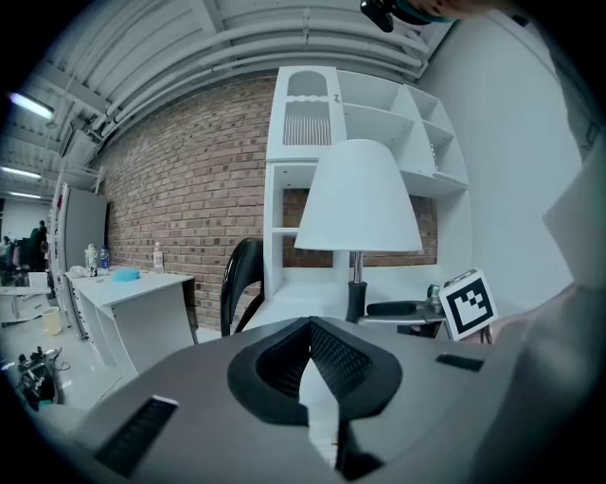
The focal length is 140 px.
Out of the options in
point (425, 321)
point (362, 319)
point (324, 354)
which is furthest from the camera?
point (362, 319)

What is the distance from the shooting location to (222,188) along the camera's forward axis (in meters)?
0.767

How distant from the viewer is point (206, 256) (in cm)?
77.5

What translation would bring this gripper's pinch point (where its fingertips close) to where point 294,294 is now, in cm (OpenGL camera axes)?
(-5.1, -14.0, -41.6)

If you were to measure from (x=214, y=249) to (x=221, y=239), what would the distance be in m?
0.074

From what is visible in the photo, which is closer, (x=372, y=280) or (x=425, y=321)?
(x=425, y=321)

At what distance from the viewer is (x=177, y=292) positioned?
654mm

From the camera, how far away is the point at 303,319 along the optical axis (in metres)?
0.100

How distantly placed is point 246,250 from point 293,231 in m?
0.173

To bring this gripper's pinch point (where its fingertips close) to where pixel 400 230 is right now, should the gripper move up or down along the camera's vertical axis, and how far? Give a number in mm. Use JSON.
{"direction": "up", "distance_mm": 70}

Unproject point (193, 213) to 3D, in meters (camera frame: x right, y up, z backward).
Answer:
(-0.716, 0.198, -0.772)

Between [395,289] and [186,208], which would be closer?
[395,289]

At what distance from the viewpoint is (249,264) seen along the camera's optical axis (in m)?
0.403

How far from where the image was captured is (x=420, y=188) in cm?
60.7

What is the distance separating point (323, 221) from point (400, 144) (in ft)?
2.804

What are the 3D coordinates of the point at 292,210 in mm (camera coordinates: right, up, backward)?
(-72, 185, -769)

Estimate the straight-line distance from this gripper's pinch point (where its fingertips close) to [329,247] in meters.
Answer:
0.074

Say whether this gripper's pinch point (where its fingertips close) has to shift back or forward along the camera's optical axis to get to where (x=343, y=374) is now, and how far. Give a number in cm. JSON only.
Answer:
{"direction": "back", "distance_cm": 4.5}

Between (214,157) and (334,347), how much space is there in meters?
1.122

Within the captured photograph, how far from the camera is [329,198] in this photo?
0.180 m

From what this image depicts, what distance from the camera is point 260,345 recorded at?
6.5 centimetres

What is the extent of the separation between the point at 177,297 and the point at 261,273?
2.052 feet

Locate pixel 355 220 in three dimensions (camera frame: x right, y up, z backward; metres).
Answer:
(0.057, 0.027, -0.157)

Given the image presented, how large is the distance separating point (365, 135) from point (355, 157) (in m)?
0.722

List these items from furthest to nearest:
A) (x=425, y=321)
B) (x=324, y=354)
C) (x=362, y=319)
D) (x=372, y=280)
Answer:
(x=372, y=280) → (x=362, y=319) → (x=425, y=321) → (x=324, y=354)

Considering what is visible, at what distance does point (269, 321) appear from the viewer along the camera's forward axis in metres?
0.347

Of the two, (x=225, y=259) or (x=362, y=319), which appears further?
(x=225, y=259)
